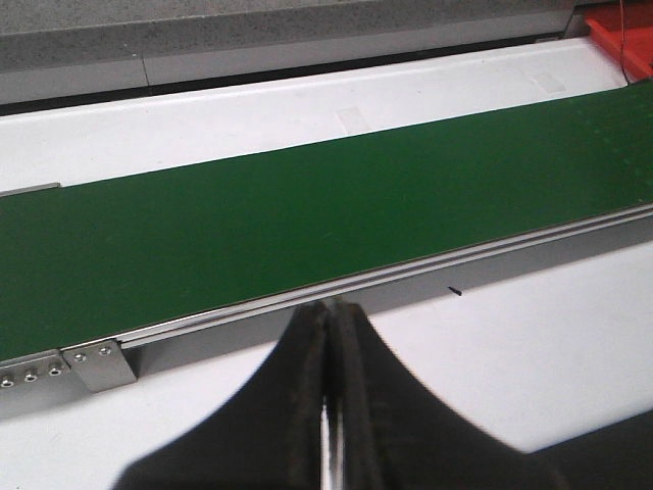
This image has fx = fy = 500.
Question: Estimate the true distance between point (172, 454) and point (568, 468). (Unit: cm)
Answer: 38.4 cm

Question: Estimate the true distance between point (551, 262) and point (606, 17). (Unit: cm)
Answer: 45.1 cm

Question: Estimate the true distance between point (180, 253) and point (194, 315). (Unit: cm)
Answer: 5.5 cm

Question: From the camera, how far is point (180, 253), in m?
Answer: 0.382 m

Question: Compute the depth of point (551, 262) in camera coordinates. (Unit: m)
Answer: 0.478 m

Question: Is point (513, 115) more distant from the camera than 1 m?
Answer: no

